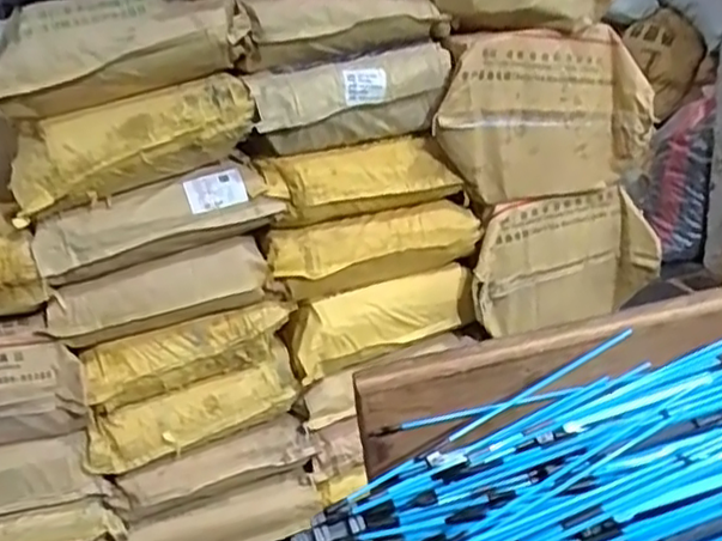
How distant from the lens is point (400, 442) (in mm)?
468

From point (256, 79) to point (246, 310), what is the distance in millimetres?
426

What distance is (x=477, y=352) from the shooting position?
18.48 inches

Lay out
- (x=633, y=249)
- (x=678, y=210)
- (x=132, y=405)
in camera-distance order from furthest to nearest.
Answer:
(x=678, y=210)
(x=633, y=249)
(x=132, y=405)

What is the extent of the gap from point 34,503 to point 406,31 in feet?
3.606

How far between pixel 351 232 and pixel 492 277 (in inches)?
11.82

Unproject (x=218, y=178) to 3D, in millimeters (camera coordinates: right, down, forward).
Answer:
(-257, -165, 1350)

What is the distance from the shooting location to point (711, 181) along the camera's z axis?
2.368 m

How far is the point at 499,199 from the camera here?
145.1cm

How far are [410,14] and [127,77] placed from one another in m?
0.508

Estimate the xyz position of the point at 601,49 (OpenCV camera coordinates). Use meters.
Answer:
(0.463, -0.425, 1.438)

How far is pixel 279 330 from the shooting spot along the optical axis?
4.820ft

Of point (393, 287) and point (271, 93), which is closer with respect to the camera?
point (271, 93)

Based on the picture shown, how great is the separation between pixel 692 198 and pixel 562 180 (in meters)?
1.188

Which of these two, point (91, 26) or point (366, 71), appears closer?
point (91, 26)

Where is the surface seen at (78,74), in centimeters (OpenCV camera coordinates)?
(-44.0, -30.5, 116.9)

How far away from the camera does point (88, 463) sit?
1362 mm

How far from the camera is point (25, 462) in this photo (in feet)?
4.345

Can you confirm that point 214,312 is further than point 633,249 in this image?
No

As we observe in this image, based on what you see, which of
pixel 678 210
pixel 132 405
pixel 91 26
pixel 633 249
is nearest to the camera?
pixel 91 26

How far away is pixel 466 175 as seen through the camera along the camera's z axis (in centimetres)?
144.5

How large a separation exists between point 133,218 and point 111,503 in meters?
0.543

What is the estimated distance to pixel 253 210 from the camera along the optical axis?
1.368m
